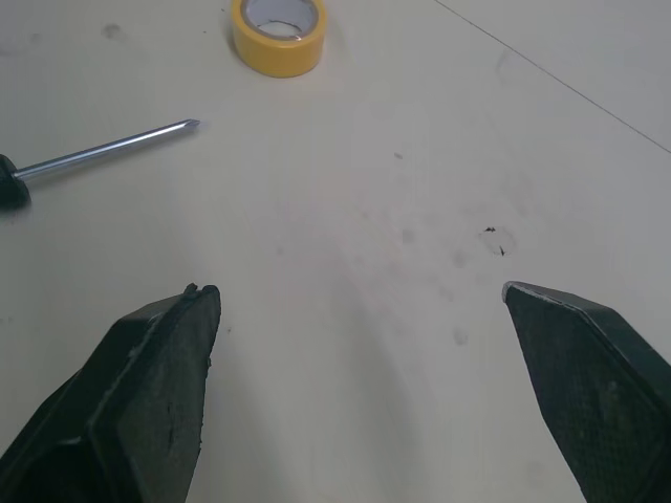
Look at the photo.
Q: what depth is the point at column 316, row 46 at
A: It's about 19.4cm away.
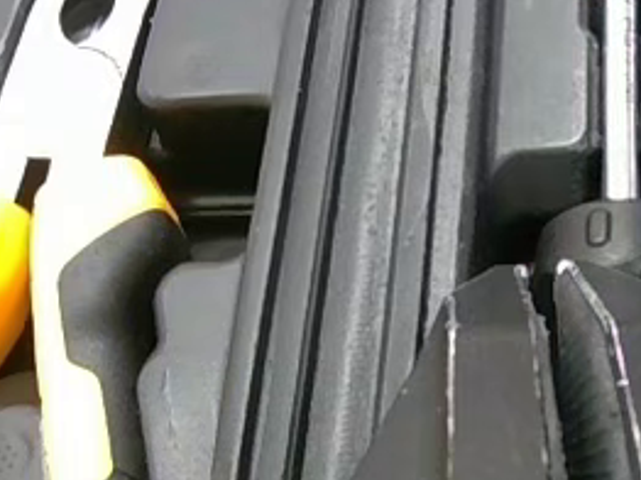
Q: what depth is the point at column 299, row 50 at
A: It's about 12.2cm away.
